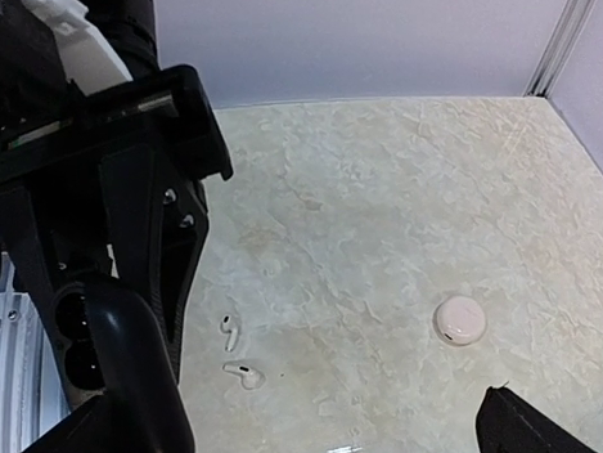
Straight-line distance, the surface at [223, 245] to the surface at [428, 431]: 10.5 inches.
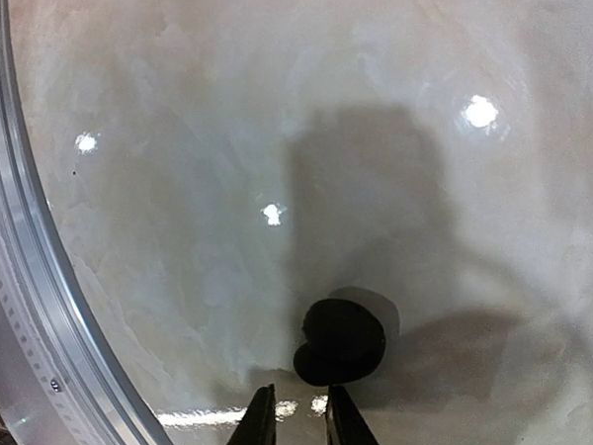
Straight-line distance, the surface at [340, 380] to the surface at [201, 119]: 3.3 inches.
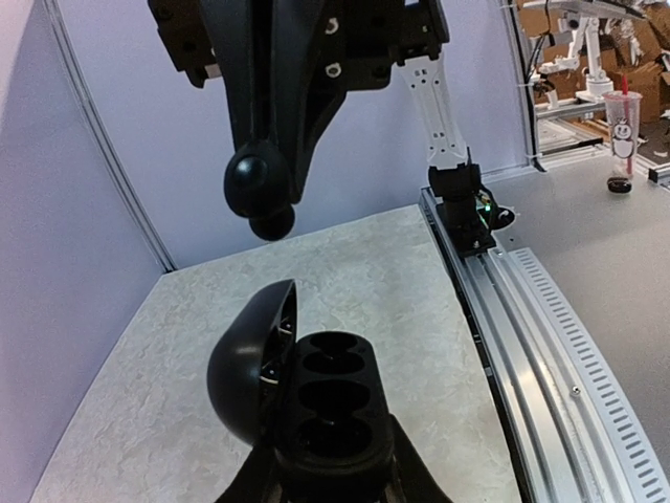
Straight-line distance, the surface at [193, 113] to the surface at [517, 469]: 34.8 inches.
